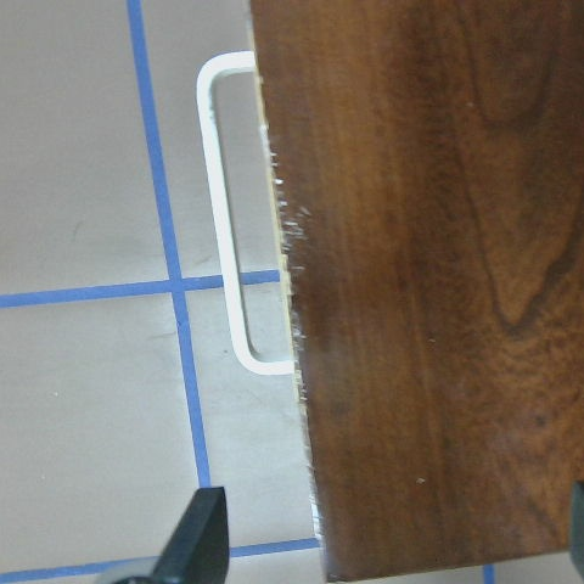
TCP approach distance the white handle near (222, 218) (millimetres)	295
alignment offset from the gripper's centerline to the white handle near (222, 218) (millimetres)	117 to the left / 84 up
